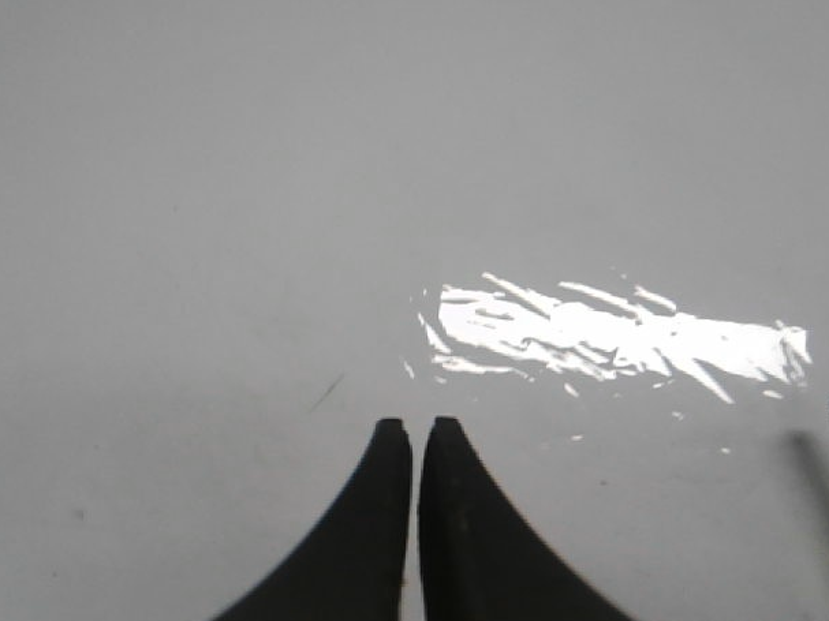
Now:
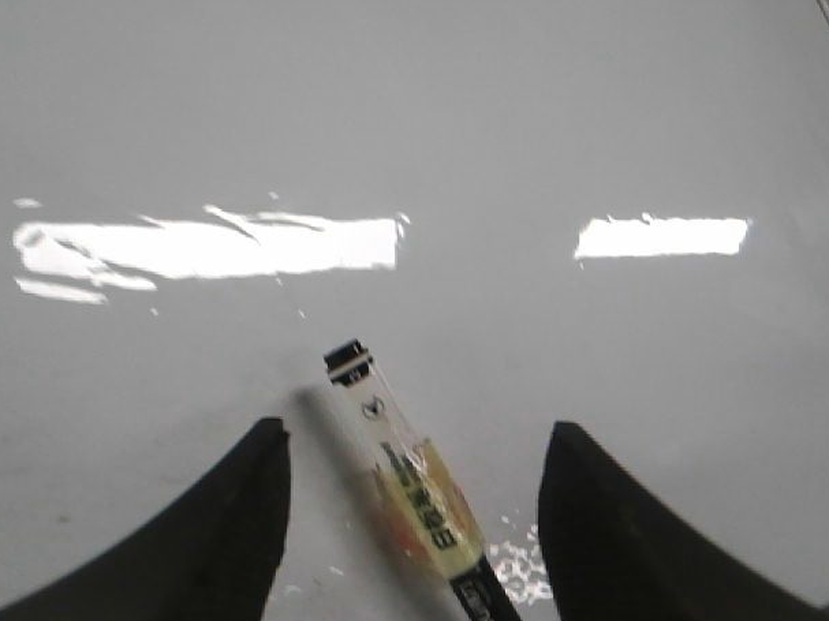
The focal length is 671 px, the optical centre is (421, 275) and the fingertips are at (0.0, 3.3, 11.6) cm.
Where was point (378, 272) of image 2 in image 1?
out of view
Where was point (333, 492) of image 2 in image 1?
[826, 537]
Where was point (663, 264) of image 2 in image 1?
out of view
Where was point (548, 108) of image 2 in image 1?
out of view
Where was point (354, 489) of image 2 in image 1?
out of view
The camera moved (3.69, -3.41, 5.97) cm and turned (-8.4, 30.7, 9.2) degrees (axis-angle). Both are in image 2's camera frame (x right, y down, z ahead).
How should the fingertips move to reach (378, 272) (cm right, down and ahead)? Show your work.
Same point in image 1: out of view, so can't triangulate
Depth ≈ 26.6 cm
Right of the camera = (x - centre x) × depth / focal length = (378 - 421) × 26.6 / 671 = -1.7 cm
Down from the camera = (y - centre y) × depth / focal length = (272 - 275) × 26.6 / 671 = -0.1 cm
From the fingertips = (right, down, depth) - fingertips = (-1.7, -0.1, 26.6) - (0.0, 3.3, 11.6) = (-1.7, -3.4, 15.0) cm
Between the fingers? no
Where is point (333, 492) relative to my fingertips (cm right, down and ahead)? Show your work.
Same point in image 1: (826, 537)
Lens distortion: small
Without the rotation = (826, 537) rotated by (8.4, -30.7, -9.2) degrees = (442, 369)
Parallax in y = 369 - 492 = -123 px
Pixels from centre = 369 - 275 = 94 px
Depth = (focal length × move down - pixels from centre × move ahead) / parallax = (671 × (-3.41) - 94 × 5.97) / (-123) = (-2288.11 - 561.18) / (-123) = -2849.29 / (-123) = 23.2 cm
Right of the camera = (x - centre x) × depth / focal length = (333 - 421) × 23.2 / 671 = -3.0 cm
Down from the camera = (y - centre y) × depth / focal length = (492 - 275) × 23.2 / 671 = 7.5 cm
From the fingertips = (right, down, depth) - fingertips = (-3.0, 7.5, 23.2) - (0.0, 3.3, 11.6) = (-3.0, 4.2, 11.6) cm
Between the fingers? no
